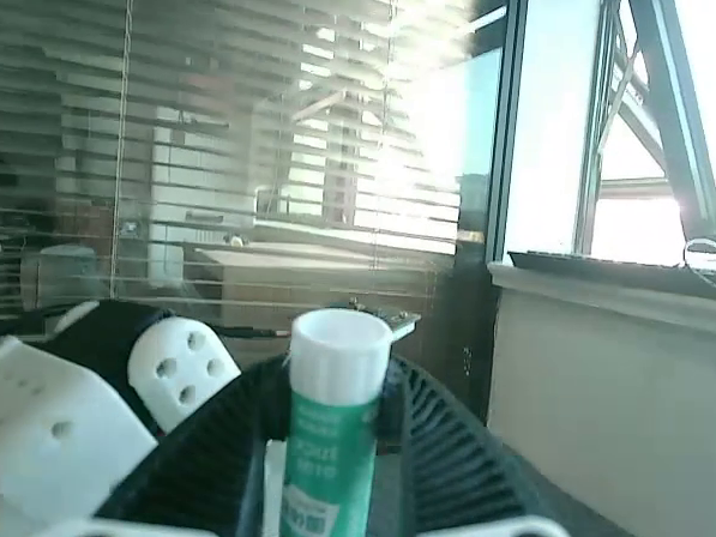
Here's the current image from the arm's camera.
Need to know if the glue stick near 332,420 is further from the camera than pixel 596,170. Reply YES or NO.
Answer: NO
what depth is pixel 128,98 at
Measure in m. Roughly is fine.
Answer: 0.58 m
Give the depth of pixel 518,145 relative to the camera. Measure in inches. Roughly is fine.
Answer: 31 in
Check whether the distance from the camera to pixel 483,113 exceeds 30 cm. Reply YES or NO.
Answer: YES
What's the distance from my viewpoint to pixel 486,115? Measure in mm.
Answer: 769 mm
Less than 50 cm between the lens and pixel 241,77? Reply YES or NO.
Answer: NO
